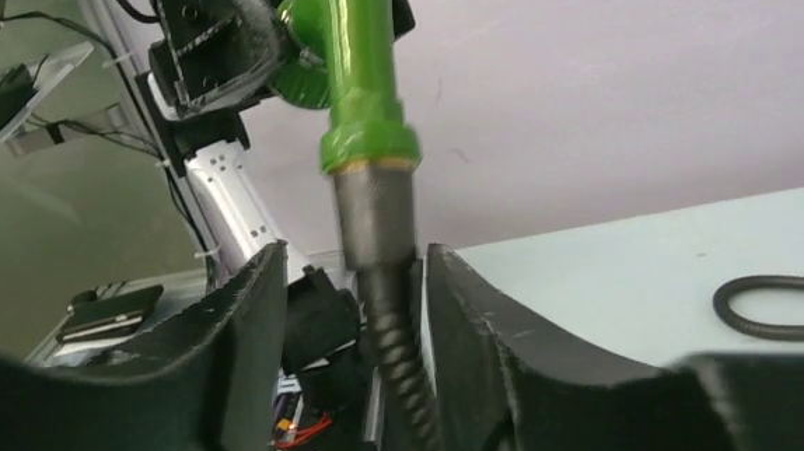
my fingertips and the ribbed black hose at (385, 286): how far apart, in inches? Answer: ~0.6 in
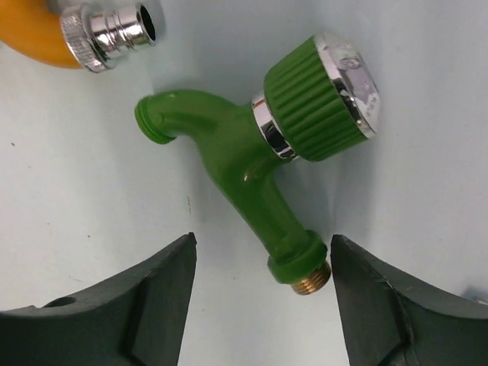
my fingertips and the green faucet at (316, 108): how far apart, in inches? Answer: ~2.6 in
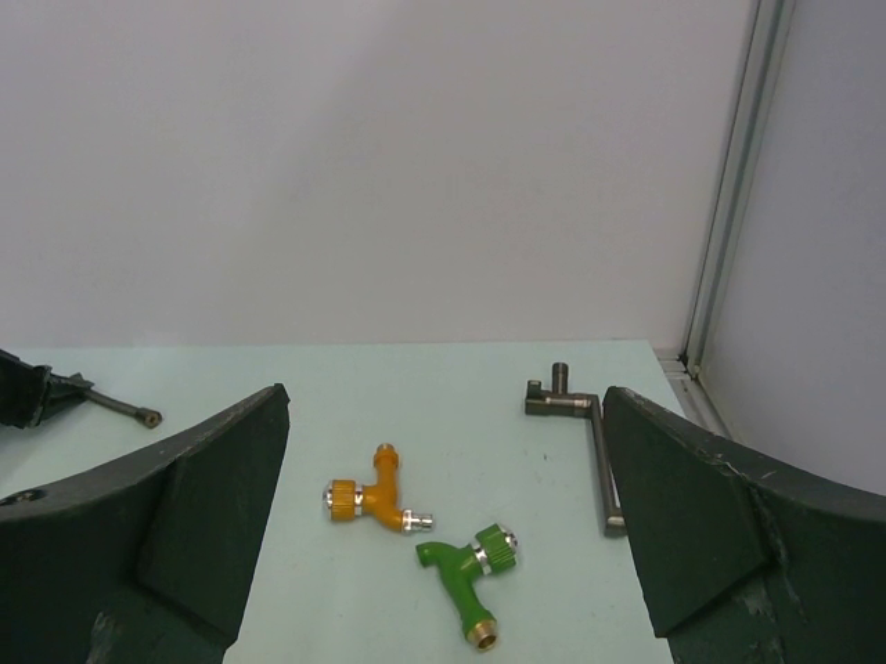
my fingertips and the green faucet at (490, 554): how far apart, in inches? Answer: ~13.9 in
